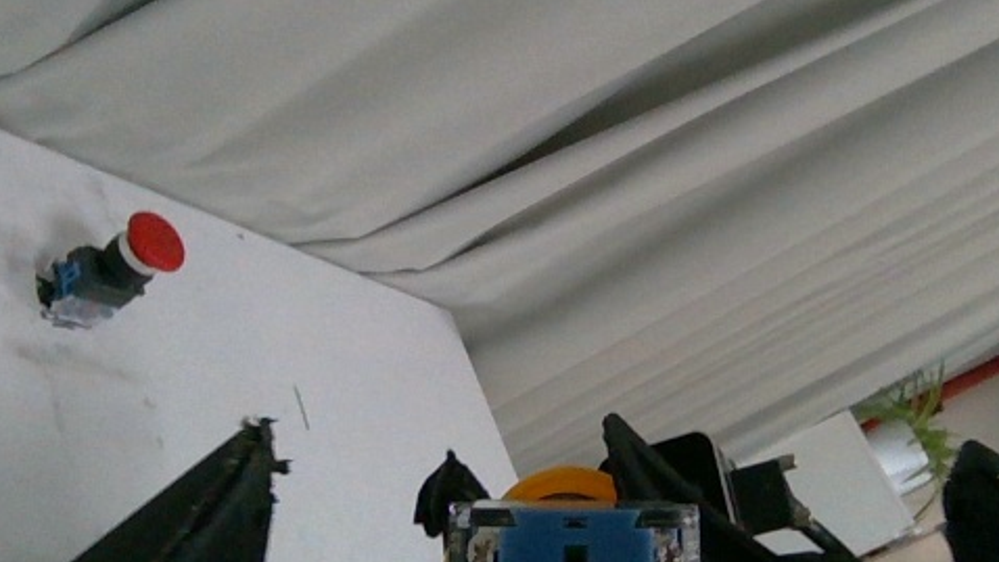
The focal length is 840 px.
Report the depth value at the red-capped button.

46.1 centimeters

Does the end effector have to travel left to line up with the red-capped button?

yep

